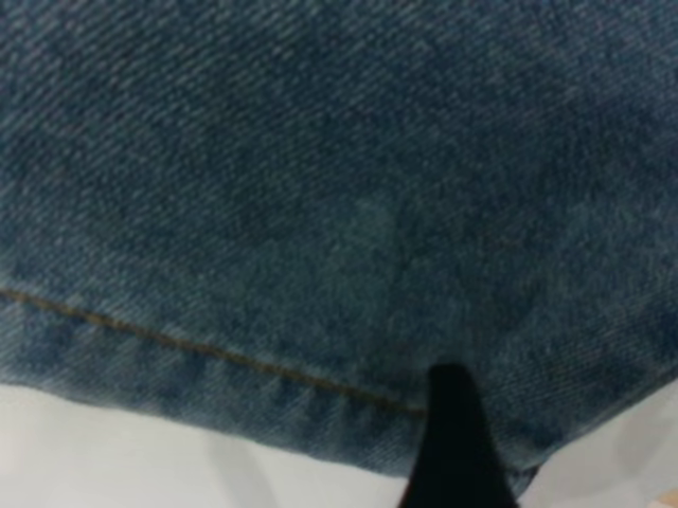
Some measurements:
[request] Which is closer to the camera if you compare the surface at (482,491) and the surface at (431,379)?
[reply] The surface at (482,491).
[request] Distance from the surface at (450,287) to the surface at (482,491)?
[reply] 36 millimetres.
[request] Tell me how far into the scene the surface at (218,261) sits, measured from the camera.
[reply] 101 millimetres.
